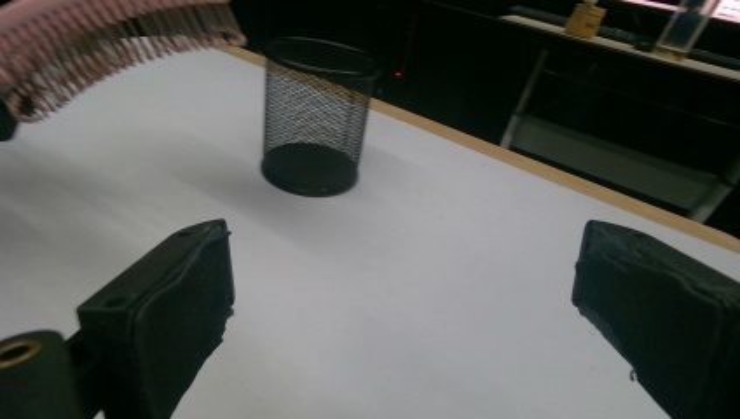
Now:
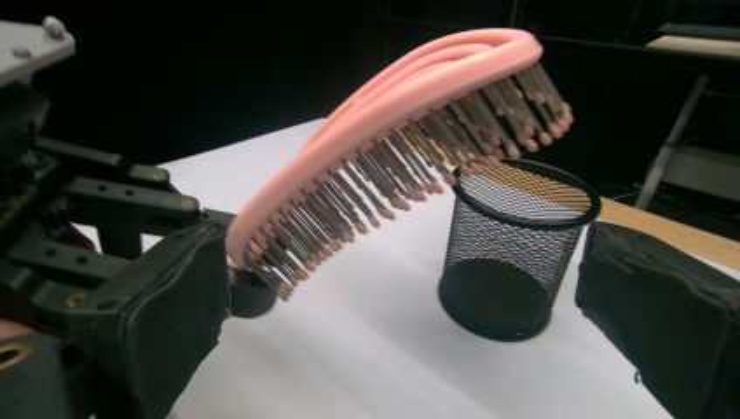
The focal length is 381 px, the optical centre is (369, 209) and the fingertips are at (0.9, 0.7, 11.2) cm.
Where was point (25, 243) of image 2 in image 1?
out of view
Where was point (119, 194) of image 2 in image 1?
out of view
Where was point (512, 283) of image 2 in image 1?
[324, 157]
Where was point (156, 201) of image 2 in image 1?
out of view
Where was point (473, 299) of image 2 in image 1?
[292, 170]
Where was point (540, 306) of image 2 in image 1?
[344, 167]
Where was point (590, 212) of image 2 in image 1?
[374, 69]
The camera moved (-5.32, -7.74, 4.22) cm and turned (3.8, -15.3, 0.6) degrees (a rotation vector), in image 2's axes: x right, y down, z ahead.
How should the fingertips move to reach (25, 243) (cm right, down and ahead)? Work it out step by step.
Same point in image 1: out of view, so can't triangulate
Depth by eye ~ 13.1 cm
Right of the camera ~ -12.0 cm
Down from the camera ~ 1.2 cm
Offset = (right, down, depth) - fingertips = (-12.0, 1.2, 13.1) - (0.9, 0.7, 11.2) = (-12.9, 0.5, 1.9) cm
Would the fingertips close on that exact spot? no
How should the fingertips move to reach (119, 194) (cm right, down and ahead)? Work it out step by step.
Same point in image 1: out of view, so can't triangulate
Depth by eye ~ 16.0 cm
Right of the camera = (x - centre x) * depth / focal length = (119 - 369) * 16.0 / 381 = -10.5 cm
Down from the camera = (y - centre y) * depth / focal length = (194 - 209) * 16.0 / 381 = -0.6 cm
Offset = (right, down, depth) - fingertips = (-10.5, -0.6, 16.0) - (0.9, 0.7, 11.2) = (-11.4, -1.3, 4.8) cm
Would the fingertips close on that exact spot? no
